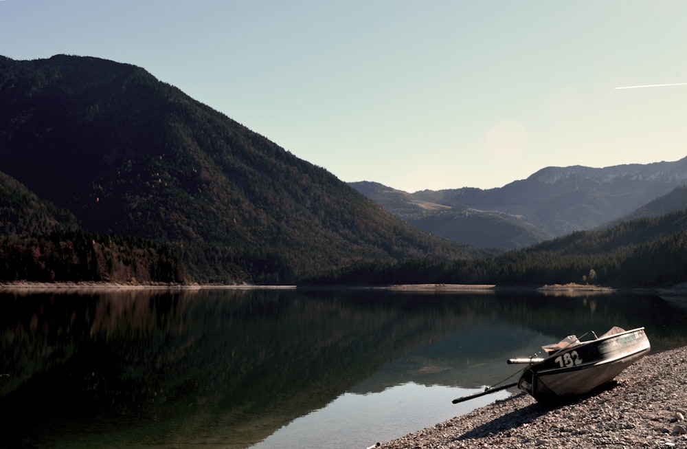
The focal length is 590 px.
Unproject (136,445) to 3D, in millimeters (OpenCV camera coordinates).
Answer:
(-10780, 11477, 30516)

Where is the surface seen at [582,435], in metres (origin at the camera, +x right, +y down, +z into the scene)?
(9.40, 8.28, 23.03)

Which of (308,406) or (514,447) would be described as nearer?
(514,447)

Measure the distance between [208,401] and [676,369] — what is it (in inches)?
1224

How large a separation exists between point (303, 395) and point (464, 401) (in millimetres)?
12229

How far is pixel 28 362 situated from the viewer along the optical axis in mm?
52250

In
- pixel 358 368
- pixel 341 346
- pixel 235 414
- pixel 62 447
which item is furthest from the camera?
pixel 341 346

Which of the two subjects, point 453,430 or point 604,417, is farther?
point 453,430

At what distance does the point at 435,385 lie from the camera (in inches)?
1923

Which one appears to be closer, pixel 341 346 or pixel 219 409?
pixel 219 409

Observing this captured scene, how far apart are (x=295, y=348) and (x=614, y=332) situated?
46.9 meters

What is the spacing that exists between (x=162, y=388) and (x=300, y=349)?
2817 centimetres

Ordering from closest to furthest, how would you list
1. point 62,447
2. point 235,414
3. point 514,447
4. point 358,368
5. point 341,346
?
point 514,447, point 62,447, point 235,414, point 358,368, point 341,346

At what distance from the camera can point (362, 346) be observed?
252 feet

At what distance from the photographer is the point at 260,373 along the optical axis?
2148 inches

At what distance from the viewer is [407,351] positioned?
238ft

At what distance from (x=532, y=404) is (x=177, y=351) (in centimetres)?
4390

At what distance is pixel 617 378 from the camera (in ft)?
118

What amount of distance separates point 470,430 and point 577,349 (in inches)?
268

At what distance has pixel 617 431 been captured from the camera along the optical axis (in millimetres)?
22719

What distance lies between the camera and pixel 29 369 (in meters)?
49.2

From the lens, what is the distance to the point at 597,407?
1099 inches

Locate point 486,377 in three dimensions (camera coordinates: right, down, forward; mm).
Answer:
(12611, 13428, 51625)
